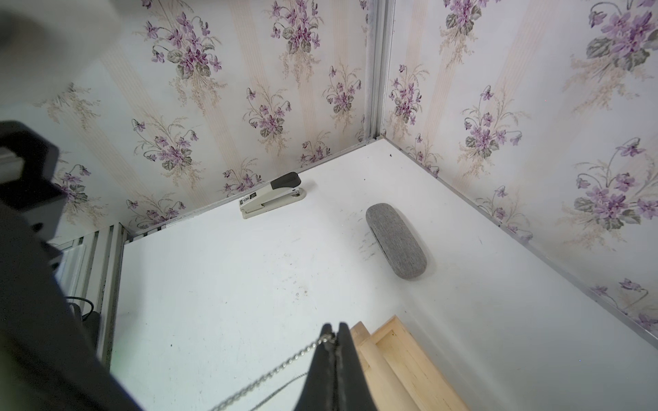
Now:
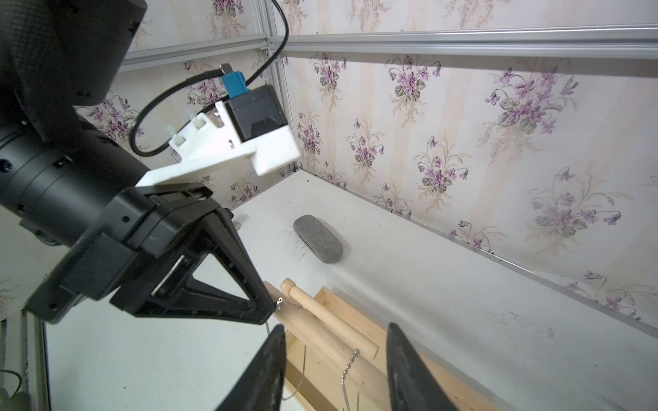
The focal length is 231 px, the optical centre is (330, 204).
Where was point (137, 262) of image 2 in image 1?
moved
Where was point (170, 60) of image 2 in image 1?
out of view
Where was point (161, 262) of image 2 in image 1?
moved
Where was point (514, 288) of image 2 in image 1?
out of view
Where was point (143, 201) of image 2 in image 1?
moved
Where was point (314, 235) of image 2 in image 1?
[392, 236]
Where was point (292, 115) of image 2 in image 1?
[390, 67]
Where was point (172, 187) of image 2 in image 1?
moved
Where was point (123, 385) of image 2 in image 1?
[170, 342]
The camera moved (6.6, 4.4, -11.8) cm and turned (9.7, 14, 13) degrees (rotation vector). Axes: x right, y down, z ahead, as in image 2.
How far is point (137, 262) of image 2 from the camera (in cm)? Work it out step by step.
In image 1: it moved, so can't triangulate
Depth by eye ≈ 11.3 cm
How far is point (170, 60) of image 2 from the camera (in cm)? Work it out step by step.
In image 1: out of view, so can't triangulate
Depth by eye ≈ 51.7 cm
